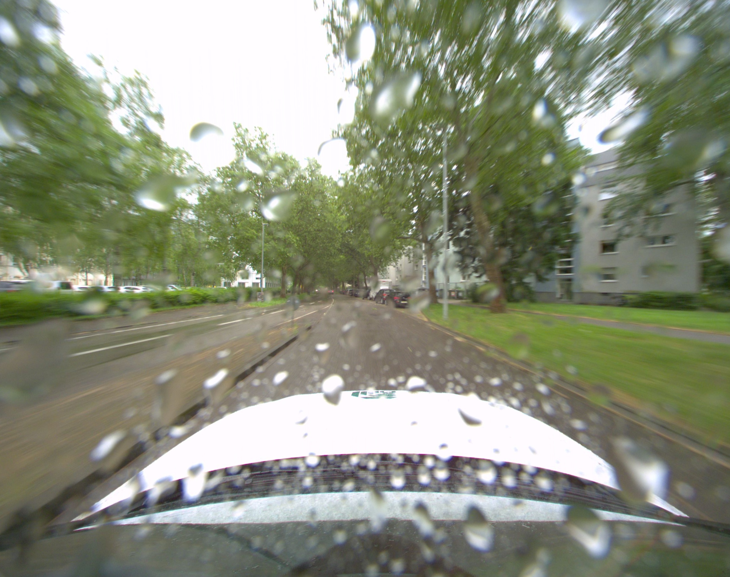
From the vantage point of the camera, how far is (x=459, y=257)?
2602 centimetres

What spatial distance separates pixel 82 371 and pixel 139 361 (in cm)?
89

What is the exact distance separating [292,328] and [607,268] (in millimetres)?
32330

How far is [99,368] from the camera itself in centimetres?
517

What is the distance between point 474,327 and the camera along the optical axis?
877cm

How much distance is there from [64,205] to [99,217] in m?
11.7

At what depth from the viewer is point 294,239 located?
33804mm

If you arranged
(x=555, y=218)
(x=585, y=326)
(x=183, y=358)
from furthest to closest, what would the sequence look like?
(x=555, y=218) → (x=585, y=326) → (x=183, y=358)

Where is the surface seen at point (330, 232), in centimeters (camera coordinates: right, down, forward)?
(-651, -876, 4451)

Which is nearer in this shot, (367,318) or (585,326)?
(585,326)

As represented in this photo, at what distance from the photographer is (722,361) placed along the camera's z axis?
469cm

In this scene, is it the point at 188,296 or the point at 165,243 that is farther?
the point at 188,296

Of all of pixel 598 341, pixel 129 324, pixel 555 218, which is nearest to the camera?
pixel 598 341

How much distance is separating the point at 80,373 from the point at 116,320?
462 inches

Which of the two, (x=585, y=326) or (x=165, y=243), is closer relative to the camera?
(x=585, y=326)

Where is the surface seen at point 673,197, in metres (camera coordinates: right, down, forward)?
(27.09, -7.83, 24.39)

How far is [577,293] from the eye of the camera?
28.3m

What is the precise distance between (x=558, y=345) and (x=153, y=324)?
608 inches

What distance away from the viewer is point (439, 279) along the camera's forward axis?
152 ft

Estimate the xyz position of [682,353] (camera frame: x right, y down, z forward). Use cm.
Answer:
(600, 125, 525)

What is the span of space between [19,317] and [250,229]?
2177 cm

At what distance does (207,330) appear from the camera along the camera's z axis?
9.85 meters

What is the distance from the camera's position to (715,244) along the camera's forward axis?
91.3 feet
